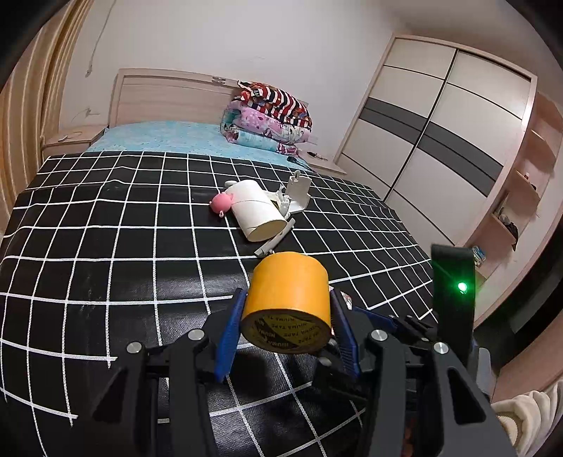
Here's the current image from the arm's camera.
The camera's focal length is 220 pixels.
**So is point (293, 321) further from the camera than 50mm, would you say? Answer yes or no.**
Yes

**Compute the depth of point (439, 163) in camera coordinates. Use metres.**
That's 1.394m.

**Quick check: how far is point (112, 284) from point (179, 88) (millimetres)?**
Straight line: 1826mm.

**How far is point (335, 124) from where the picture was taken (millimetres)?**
Around 2091mm.

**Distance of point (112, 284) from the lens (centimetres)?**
Approximately 14.8cm.

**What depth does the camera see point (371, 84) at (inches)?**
Close to 71.9in.

